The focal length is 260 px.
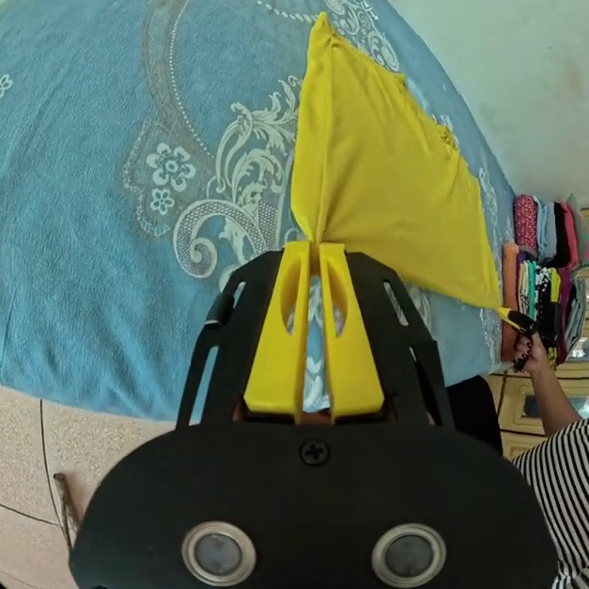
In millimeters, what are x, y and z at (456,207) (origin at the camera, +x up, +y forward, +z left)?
(215, 575, -419)

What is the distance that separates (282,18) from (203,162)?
332 millimetres

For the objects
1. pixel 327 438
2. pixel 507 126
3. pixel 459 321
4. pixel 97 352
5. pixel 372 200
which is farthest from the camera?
pixel 507 126

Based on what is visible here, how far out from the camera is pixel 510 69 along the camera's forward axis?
59.6cm

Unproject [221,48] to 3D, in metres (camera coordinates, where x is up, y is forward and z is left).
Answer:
(0.307, 0.234, 0.103)

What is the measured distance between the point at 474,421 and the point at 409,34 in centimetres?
126.2

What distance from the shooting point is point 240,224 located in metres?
0.268

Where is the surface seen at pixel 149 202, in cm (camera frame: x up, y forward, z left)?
(7.9, 21.2, 13.4)

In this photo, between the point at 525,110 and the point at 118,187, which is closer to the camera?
the point at 118,187

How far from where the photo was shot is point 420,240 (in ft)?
1.530

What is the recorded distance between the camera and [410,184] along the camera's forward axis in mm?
450

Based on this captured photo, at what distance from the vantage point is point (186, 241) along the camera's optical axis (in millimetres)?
235

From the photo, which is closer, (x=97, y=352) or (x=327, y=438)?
(x=327, y=438)

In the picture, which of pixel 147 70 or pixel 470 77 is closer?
pixel 147 70

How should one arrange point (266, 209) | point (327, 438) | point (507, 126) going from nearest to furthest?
1. point (327, 438)
2. point (266, 209)
3. point (507, 126)

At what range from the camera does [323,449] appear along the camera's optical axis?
0.055 meters

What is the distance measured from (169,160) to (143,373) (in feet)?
0.652

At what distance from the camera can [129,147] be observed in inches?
7.61

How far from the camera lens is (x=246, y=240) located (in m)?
0.272

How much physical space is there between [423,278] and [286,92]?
15.97 inches

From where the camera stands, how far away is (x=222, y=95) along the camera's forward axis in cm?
24.4

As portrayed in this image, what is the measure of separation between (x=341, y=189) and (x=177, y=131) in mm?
229

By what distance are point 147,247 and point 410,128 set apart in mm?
561
